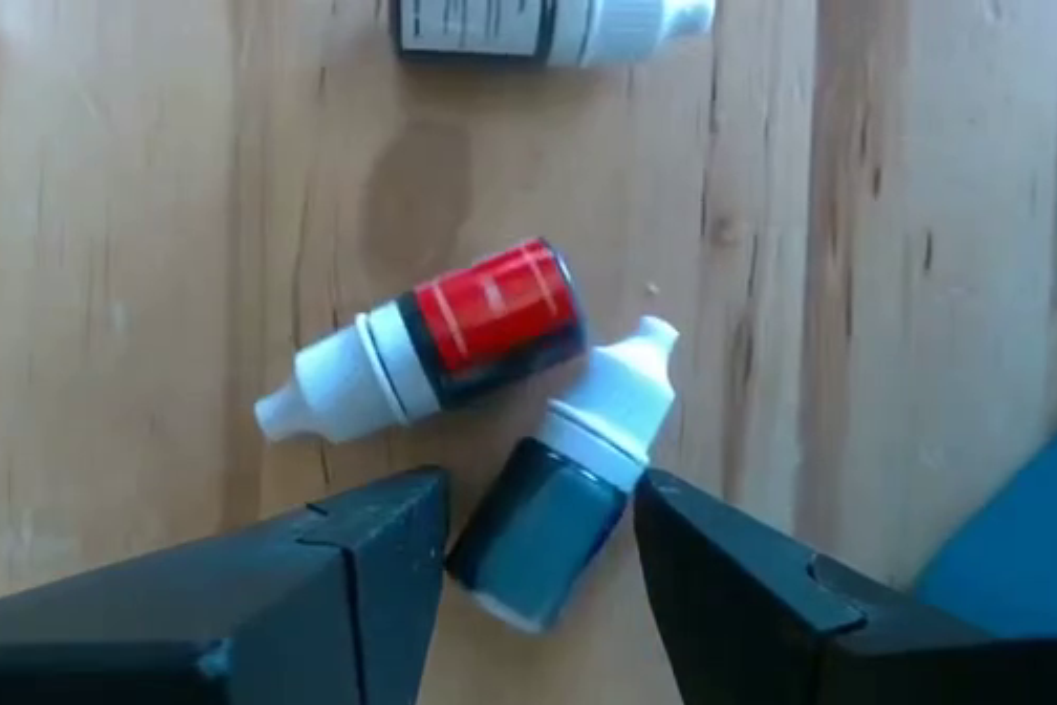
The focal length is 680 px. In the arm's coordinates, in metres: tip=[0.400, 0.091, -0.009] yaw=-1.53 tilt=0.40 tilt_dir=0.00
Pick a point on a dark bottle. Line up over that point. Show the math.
Dark bottle: pixel (567, 498)
Where the gripper would land: (550, 493)
Error right in the picture: about 0.000 m
Error up in the picture: about 0.001 m
Picture right, in the arm's axes = (cos(yaw), sin(yaw)) = (cos(-1.53), sin(-1.53)) = (0.041, -0.999)
Picture up, in the arm's axes = (-sin(yaw), cos(yaw)) = (0.999, 0.041)
Move = error right * picture right + error up * picture up = 0.000 * (0.041, -0.999) + 0.001 * (0.999, 0.041) = (0.001, 0.000) m
Target = tip + move = (0.400, 0.091) + (0.001, 0.000) = (0.401, 0.091) m
Distance to move = sqrt(0.001^2 + 0.000^2) = 0.001 m
Lined up already (within 0.02 m)? 0.001 < 0.02, so yes
